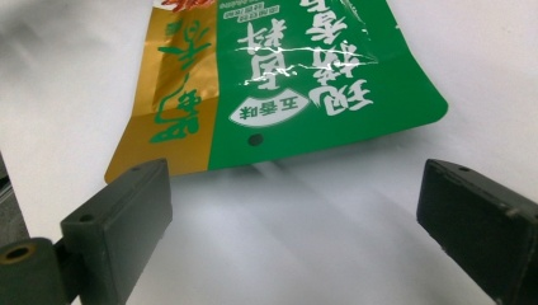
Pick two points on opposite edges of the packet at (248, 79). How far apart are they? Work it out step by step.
True size ≈ 16.4 cm
Edges: (136, 91), (415, 62)
Apparent size = √((415 − 136)² + (91 − 62)²) = 281 px
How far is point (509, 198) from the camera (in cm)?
6.3
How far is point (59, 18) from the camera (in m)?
0.259
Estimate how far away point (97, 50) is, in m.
0.221
